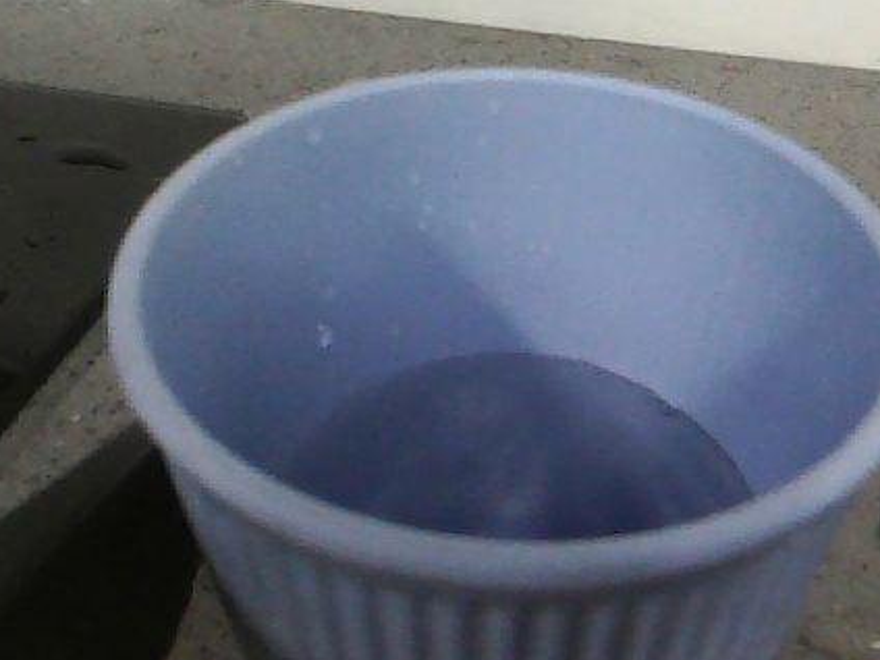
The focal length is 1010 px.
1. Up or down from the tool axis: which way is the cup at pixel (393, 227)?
Up.
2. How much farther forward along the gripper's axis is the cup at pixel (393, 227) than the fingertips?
0.6in.
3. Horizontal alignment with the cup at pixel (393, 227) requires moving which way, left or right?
Left.
